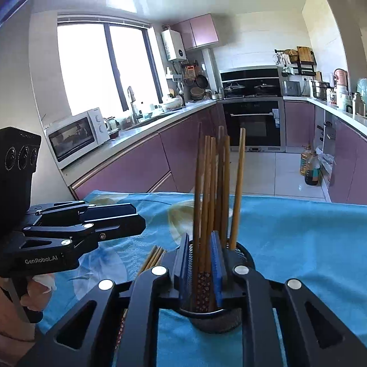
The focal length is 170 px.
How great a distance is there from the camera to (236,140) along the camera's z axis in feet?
7.825

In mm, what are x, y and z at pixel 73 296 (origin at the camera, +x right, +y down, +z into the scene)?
(-219, 209, 229)

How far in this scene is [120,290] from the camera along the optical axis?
0.223ft

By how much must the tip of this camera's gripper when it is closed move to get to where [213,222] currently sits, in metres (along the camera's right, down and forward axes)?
(0.016, -0.009, 0.030)

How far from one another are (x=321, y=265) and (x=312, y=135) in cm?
222.9

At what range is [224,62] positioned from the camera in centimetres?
226.7

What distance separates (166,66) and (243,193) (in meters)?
2.035

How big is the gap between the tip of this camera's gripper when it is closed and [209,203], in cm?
4.3

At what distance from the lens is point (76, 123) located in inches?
32.48

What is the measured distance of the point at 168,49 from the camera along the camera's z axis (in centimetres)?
197.9

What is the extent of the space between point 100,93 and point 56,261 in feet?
6.056

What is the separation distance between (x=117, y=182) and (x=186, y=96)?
2119 mm

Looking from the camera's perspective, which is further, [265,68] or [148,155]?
[265,68]

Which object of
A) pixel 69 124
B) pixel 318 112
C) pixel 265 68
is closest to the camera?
pixel 69 124

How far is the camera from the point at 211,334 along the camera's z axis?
15.0cm

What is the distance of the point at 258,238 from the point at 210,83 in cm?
289.8

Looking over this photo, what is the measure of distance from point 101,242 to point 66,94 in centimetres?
126.1

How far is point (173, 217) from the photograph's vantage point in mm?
361

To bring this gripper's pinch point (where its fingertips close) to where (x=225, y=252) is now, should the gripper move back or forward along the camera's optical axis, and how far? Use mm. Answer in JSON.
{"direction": "back", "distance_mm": 30}

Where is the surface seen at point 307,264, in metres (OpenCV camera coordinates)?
(0.179, 0.117, 0.183)

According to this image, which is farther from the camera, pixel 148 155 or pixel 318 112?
pixel 318 112

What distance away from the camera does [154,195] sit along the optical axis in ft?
1.430

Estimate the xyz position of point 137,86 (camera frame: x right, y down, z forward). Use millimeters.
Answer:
(-608, -1237, 1917)

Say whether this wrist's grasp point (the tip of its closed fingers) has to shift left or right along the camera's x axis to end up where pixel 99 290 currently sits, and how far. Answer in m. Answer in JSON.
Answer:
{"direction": "left", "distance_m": 0.050}

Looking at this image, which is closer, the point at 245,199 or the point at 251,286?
the point at 251,286

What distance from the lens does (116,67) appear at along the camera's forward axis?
1.527 meters

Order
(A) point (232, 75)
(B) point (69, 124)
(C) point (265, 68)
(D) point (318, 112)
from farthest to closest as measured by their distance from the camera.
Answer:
(A) point (232, 75), (C) point (265, 68), (D) point (318, 112), (B) point (69, 124)
